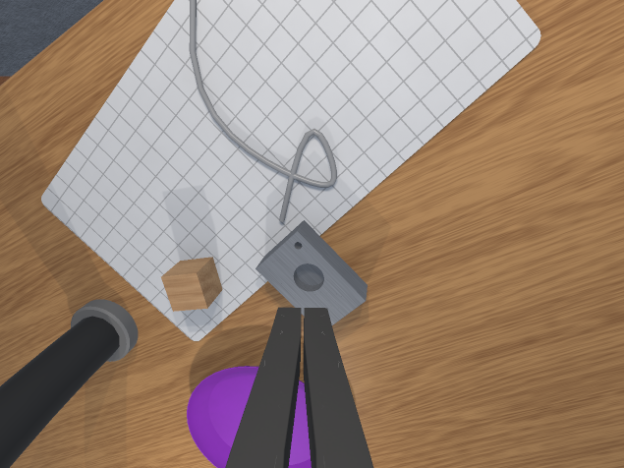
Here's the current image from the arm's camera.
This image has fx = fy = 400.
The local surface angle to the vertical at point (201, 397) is 46 deg.
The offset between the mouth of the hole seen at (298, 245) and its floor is 1.6 cm.
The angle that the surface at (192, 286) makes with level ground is 0 deg.
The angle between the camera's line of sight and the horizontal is 67 deg.
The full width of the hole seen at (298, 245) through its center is 0.8 cm.
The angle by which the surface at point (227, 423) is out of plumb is 90 deg.
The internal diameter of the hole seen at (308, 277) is 3.4 cm.
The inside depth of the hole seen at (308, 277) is 1.5 cm.
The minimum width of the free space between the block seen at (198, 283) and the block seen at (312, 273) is 6.7 cm.
